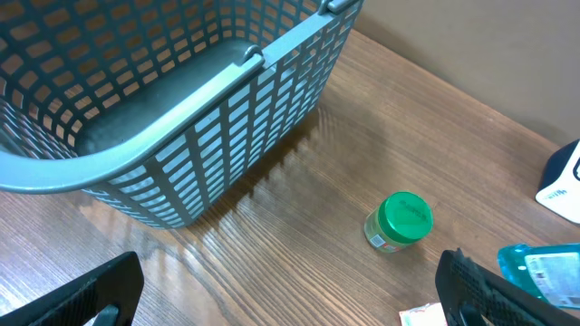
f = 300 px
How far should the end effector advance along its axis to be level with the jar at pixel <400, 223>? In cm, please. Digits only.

23

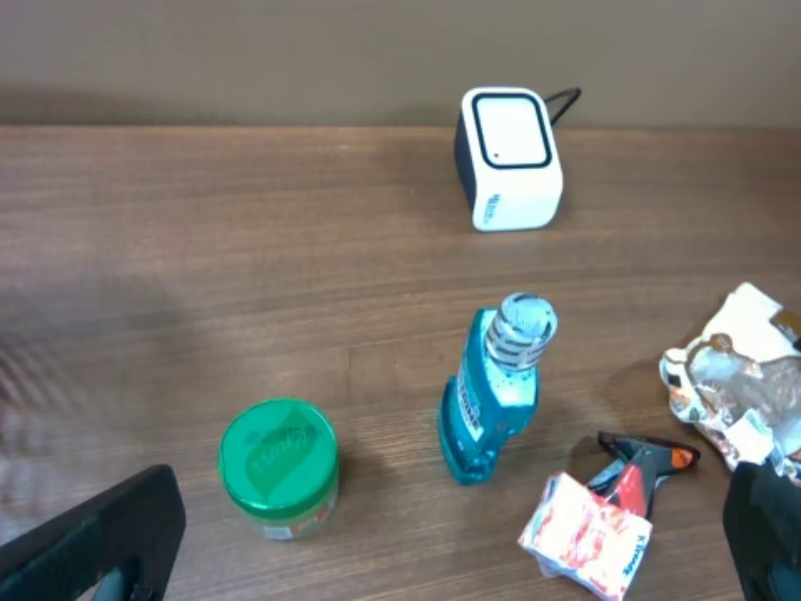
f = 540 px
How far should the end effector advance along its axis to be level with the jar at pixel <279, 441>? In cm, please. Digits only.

17

